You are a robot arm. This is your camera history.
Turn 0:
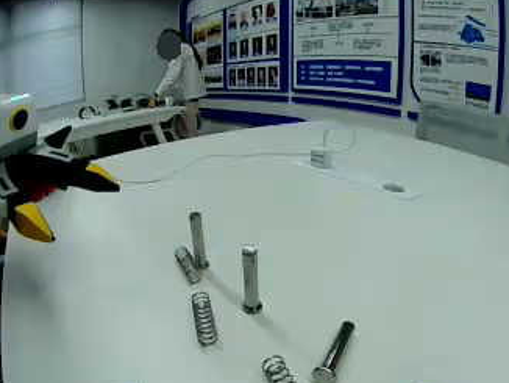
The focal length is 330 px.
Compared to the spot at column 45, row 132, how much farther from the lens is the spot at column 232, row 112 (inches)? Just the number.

78.1

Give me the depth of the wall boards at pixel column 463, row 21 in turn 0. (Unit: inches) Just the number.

63.5

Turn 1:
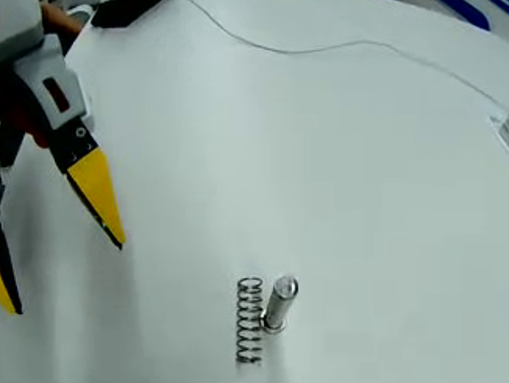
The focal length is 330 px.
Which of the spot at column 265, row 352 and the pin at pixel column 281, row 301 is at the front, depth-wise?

pin at pixel column 281, row 301

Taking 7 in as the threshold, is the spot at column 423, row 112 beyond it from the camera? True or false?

True.

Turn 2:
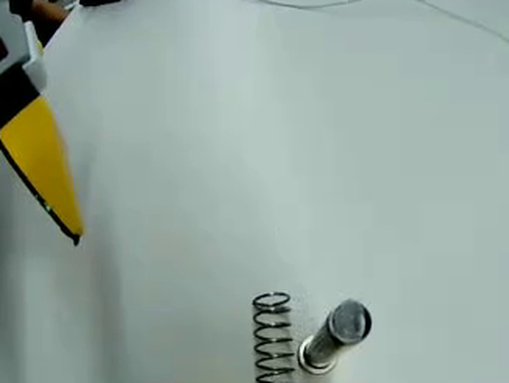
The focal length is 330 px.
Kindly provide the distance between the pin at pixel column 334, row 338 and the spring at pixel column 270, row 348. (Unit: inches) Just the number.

2.3

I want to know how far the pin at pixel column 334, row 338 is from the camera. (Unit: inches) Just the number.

2.8

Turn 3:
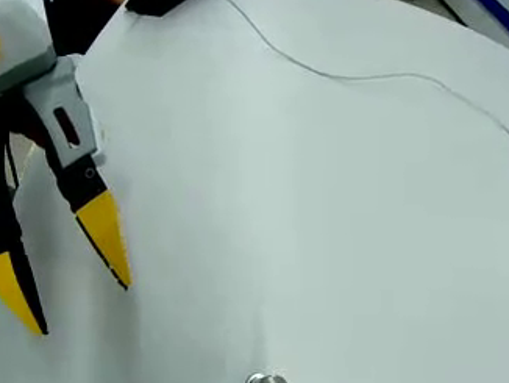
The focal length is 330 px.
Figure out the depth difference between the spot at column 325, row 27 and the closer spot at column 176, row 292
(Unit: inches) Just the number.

9.1

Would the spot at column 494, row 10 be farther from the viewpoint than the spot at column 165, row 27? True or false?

True.

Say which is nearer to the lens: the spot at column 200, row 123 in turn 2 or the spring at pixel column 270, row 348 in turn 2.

spring at pixel column 270, row 348 in turn 2

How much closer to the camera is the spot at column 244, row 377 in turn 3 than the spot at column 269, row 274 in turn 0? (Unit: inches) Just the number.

4.8

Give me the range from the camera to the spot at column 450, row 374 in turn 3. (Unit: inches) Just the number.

7.8

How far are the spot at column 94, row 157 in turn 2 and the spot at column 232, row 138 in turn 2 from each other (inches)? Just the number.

3.5

